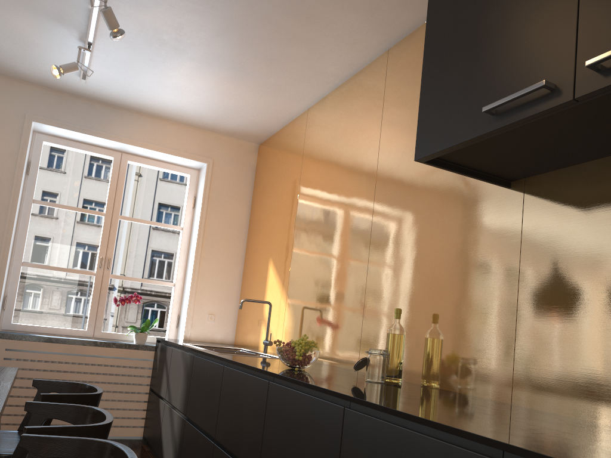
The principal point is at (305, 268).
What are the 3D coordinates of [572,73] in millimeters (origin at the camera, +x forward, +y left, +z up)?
(1363, -689, 504)

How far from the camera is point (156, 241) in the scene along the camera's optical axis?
51351 millimetres

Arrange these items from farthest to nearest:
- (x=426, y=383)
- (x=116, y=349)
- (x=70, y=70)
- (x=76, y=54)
(x=116, y=349)
(x=76, y=54)
(x=70, y=70)
(x=426, y=383)

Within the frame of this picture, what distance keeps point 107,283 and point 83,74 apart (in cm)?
171

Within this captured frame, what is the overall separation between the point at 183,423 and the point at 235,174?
2456 mm

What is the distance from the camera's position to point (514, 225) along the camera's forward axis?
81.8 inches

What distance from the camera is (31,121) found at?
165 inches

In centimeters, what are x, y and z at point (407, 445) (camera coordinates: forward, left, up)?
(137, -27, -46)

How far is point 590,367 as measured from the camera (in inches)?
67.1

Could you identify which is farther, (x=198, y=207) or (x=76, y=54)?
(x=198, y=207)

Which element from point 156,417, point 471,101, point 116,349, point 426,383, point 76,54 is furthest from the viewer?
point 116,349

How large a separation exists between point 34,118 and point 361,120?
105 inches

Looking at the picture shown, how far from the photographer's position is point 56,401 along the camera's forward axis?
2.40 metres

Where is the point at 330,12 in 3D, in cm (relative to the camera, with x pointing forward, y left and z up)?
(284, -14, 138)

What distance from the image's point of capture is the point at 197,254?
15.5 ft

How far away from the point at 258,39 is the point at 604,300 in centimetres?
245

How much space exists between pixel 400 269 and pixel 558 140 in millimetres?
1157

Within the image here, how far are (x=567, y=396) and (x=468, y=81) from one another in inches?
43.0

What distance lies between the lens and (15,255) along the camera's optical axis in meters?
4.30

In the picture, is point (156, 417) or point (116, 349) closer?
point (156, 417)

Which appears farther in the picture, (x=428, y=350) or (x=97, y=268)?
(x=97, y=268)

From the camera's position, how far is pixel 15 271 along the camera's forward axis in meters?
4.29

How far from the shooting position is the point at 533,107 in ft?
4.80
